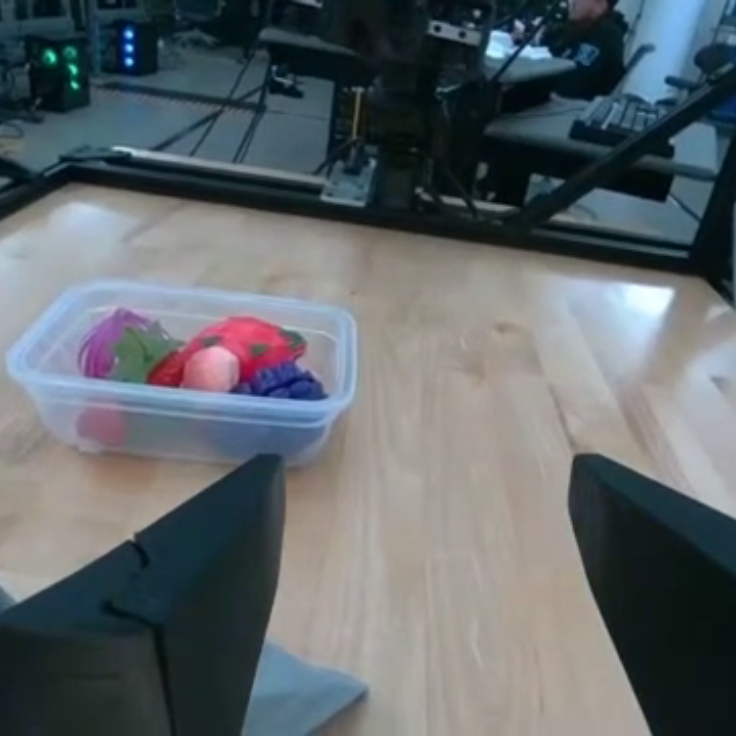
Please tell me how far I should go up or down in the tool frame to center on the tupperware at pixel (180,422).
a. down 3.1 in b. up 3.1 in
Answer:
a
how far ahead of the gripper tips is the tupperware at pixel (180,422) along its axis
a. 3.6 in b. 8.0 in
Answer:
b
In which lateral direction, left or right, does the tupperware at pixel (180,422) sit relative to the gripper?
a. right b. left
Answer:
b
